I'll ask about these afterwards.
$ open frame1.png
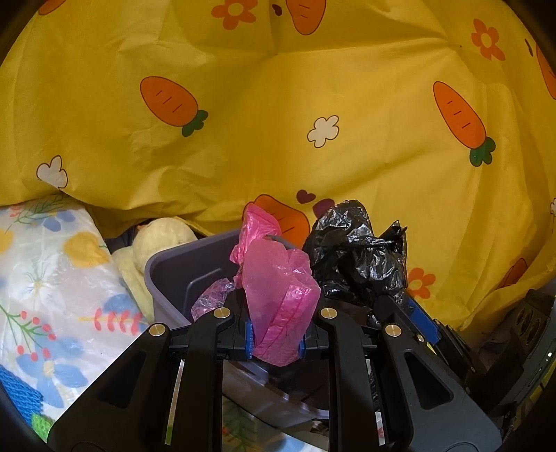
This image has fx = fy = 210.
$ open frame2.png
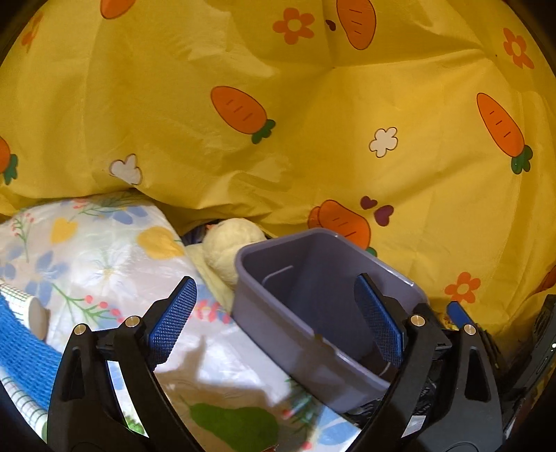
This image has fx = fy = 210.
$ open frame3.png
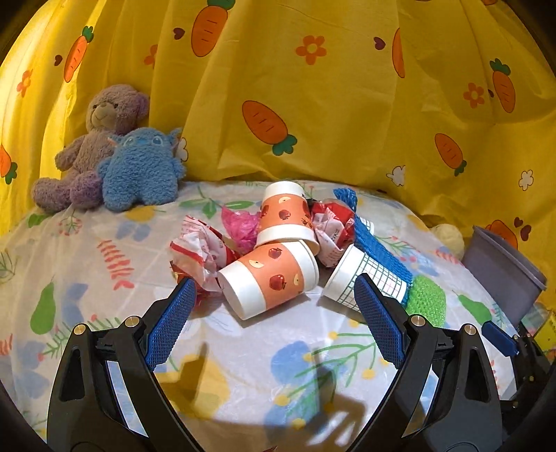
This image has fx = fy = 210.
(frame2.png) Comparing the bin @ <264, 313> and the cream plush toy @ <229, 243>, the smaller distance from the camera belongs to the bin.
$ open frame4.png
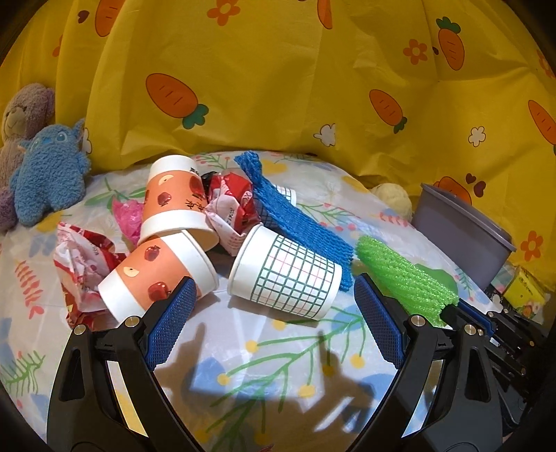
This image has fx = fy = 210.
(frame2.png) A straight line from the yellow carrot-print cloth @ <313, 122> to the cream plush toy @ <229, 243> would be 330 millimeters long.
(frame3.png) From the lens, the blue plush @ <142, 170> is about 347 millimeters away.
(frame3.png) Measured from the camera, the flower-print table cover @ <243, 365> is 148 millimeters away.
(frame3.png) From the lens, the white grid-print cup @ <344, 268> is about 191 millimeters away.
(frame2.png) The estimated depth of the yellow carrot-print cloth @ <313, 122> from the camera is 450 millimeters.
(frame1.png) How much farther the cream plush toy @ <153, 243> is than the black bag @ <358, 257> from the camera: 148 millimeters.
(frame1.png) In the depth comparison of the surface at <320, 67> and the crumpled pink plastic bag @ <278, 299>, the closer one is the crumpled pink plastic bag @ <278, 299>.
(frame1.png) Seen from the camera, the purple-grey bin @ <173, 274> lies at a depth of 220 millimeters.
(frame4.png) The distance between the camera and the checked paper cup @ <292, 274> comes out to 146 millimeters.
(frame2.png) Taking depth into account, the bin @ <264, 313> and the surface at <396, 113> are 419 millimeters apart.
